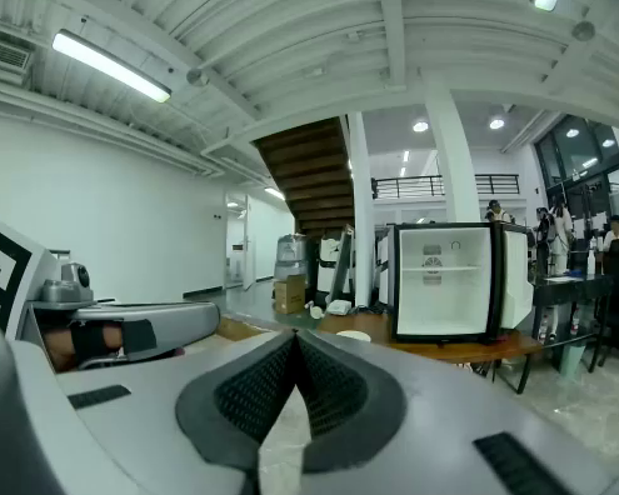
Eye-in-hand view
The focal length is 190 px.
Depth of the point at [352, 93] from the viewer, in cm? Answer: approx. 203.9 centimetres
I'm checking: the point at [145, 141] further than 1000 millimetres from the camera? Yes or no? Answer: yes
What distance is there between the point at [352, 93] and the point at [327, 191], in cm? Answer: approx. 202.1 centimetres
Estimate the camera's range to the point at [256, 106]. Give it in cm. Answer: approx. 244.0 centimetres
